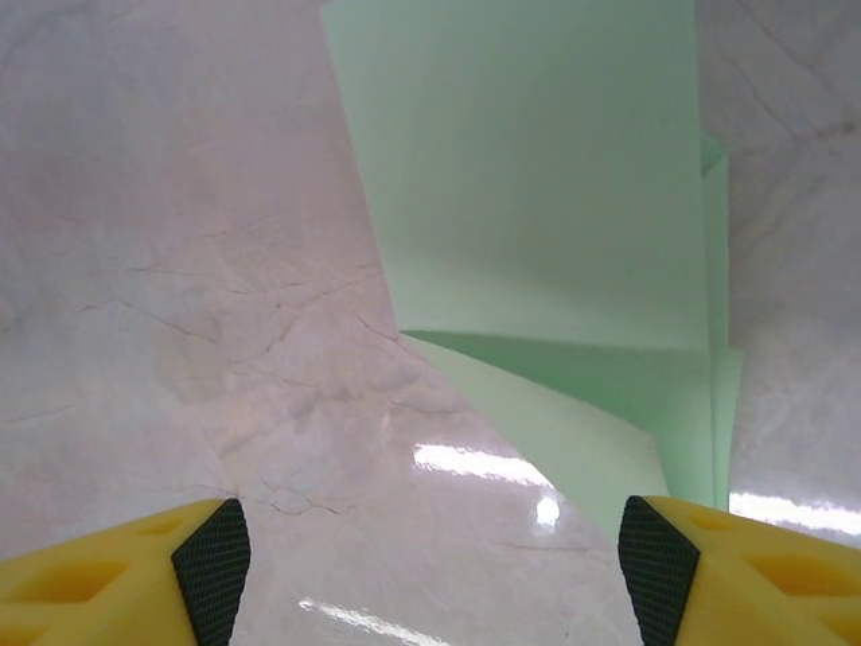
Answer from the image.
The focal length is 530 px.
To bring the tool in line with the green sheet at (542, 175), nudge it right.
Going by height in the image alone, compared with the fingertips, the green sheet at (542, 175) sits higher.
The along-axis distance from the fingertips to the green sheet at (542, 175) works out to 2.5 in.
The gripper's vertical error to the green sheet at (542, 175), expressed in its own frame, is 1.9 in up.
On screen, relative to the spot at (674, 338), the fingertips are lower.
